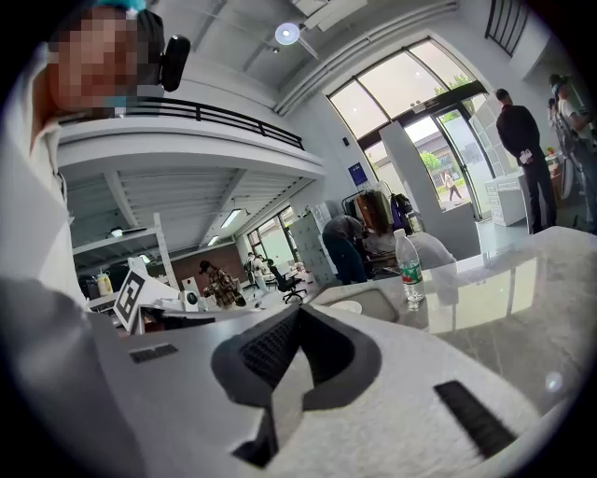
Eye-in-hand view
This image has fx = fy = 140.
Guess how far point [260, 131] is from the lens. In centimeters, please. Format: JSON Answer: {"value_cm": 255.2}
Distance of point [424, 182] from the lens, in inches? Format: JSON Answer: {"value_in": 45.7}
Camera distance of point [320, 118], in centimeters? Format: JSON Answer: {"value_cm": 303.5}
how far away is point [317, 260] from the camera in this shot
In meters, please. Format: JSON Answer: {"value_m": 3.470}
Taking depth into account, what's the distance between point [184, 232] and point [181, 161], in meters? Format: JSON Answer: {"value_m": 3.515}
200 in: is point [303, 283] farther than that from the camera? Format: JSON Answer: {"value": false}
